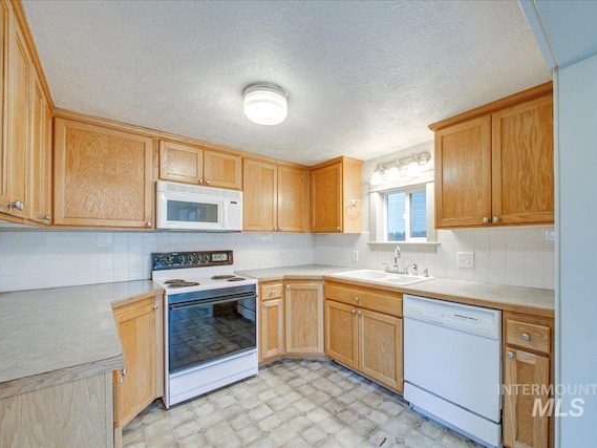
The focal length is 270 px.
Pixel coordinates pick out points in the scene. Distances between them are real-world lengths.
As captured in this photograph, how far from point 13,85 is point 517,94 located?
2539mm

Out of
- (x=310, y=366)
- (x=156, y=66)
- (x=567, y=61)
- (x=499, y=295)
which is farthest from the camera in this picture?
(x=310, y=366)

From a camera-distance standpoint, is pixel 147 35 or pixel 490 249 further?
pixel 490 249

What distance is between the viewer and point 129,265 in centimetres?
236

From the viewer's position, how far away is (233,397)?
2148 millimetres

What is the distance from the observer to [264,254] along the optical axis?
3284mm

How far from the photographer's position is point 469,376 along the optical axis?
5.63ft

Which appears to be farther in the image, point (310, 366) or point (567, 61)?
point (310, 366)

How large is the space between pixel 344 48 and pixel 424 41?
0.35 meters

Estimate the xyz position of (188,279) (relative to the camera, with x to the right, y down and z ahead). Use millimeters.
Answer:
(-1029, 516, 2511)

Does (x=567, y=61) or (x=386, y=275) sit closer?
(x=567, y=61)

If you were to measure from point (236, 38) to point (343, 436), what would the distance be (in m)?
2.30

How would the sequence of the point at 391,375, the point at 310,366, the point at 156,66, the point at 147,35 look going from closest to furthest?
the point at 147,35, the point at 156,66, the point at 391,375, the point at 310,366

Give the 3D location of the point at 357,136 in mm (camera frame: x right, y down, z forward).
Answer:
(510, -765, 2417)

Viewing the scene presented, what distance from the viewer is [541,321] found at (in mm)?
1483

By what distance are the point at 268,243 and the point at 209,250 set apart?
75 cm

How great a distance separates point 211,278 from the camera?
8.41ft

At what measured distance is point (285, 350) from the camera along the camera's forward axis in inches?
108

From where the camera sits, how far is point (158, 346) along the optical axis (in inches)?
78.9

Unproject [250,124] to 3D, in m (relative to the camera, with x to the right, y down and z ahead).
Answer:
(-0.38, -0.78, 2.11)

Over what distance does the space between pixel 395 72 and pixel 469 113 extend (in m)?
0.83

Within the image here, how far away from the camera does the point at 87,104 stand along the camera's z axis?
5.79ft

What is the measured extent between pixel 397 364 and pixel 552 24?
82.2 inches
